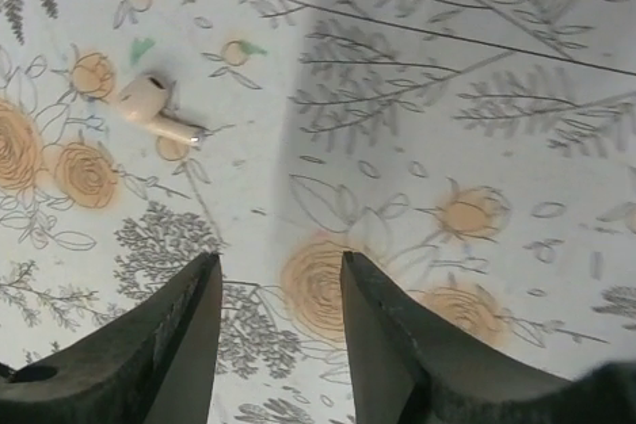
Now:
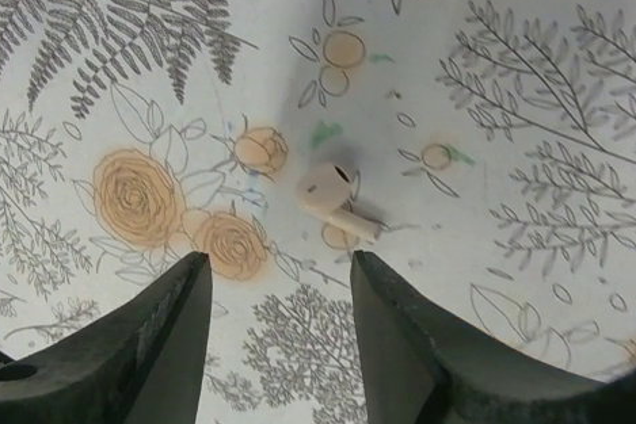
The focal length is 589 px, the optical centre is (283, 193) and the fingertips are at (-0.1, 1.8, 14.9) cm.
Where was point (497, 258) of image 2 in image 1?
[306, 144]
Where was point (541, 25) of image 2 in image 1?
out of view
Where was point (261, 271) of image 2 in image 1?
[114, 195]
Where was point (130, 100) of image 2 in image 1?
out of view
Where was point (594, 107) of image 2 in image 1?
out of view
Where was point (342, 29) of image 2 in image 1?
out of view
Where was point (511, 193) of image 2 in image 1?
[304, 76]
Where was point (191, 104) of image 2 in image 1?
[30, 43]
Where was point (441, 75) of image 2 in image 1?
out of view
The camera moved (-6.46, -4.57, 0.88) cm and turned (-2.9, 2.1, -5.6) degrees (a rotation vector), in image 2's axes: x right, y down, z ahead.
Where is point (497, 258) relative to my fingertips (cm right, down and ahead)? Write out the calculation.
Match in image 1: (306, 144)
Lens distortion: small
Corrected for the turn = (306, 144) rotated by (2.9, -2.1, 5.6) degrees = (291, 115)
Shift in x = 291 - 497 = -206 px
Pixels from centre = 291 - 283 = 8 px
Depth = (focal length · move right - pixels from centre · move ahead) / shift = (589 · (-6.46) - 8 · 0.88) / (-206) = (-3804.94 - 7.04) / (-206) = -3811.98 / (-206) = 18.5 cm
Right of the camera = (x - centre x) · depth / focal length = (497 - 283) · 18.5 / 589 = 6.7 cm
Down from the camera = (y - centre y) · depth / focal length = (258 - 193) · 18.5 / 589 = 2.0 cm
From the fingertips = (right, down, depth) - fingertips = (6.7, 2.0, 18.5) - (-0.1, 1.8, 14.9) = (6.8, 0.2, 3.6) cm
Is that point where the fingertips would close? no
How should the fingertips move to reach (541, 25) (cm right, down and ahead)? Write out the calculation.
Match in image 1: out of view, so can't triangulate
Depth by eye ≈ 15.8 cm
Right of the camera = (x - centre x) · depth / focal length = (541 - 283) · 15.8 / 589 = 6.9 cm
Down from the camera = (y - centre y) · depth / focal length = (25 - 193) · 15.8 / 589 = -4.5 cm
From the fingertips = (right, down, depth) - fingertips = (6.9, -4.5, 15.8) - (-0.1, 1.8, 14.9) = (7.0, -6.3, 0.9) cm
Is that point where the fingertips would close? no
